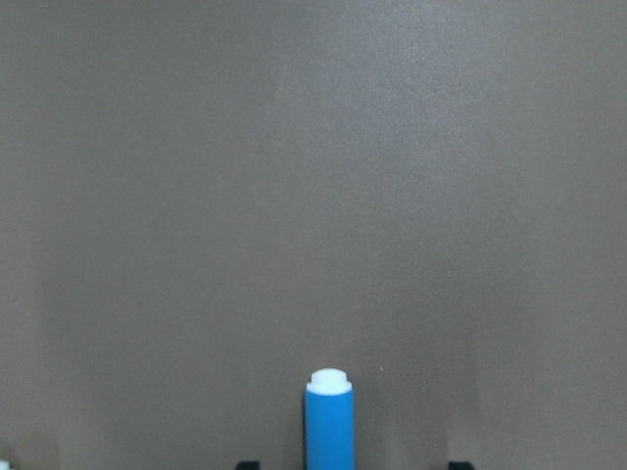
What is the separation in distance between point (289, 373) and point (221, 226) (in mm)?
58

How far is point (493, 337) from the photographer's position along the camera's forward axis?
0.160 m

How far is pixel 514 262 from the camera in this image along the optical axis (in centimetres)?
16.2

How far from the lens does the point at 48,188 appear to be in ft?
0.556

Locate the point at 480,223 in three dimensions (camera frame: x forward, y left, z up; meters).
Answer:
(0.164, -0.061, 0.004)

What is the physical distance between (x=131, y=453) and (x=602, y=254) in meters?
0.182

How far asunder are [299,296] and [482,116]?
3.73 inches

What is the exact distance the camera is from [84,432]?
160 mm

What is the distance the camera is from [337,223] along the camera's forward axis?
16.5cm

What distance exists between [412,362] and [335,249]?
4.8cm

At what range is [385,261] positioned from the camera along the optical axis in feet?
0.536

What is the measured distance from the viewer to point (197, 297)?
0.164 metres

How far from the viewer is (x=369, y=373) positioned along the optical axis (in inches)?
6.28

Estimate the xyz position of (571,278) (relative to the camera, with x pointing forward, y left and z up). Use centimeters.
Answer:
(16.2, -9.2, -1.6)

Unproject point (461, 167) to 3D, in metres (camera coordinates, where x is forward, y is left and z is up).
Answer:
(0.166, -0.054, 0.024)

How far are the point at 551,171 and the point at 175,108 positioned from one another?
0.141 m

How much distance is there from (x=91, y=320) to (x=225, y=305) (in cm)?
4.9

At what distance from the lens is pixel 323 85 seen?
170mm
